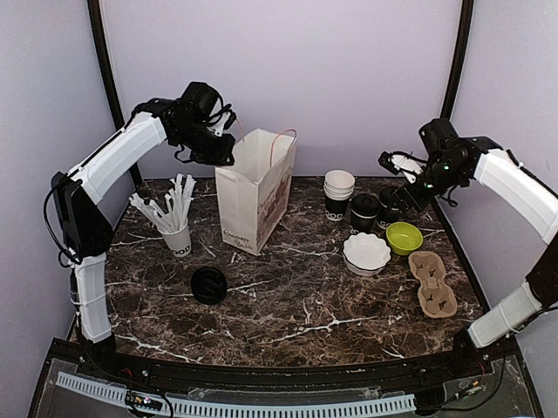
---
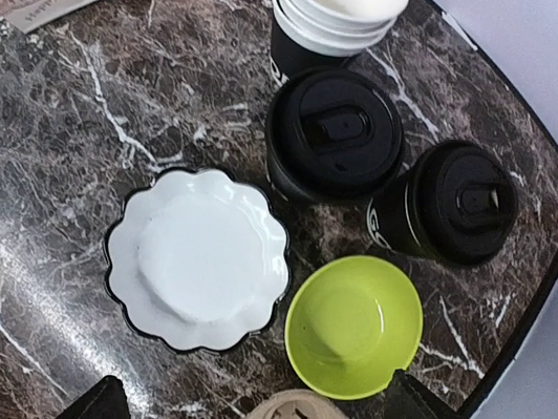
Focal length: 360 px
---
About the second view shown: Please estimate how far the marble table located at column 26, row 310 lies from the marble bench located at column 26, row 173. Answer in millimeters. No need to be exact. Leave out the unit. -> 128
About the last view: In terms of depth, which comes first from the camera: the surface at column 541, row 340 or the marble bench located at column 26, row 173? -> marble bench located at column 26, row 173
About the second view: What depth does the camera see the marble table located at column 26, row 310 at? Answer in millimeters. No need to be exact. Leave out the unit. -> 262
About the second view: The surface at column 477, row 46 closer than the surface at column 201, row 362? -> No
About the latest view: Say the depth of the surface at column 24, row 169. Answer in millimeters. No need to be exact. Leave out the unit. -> 277
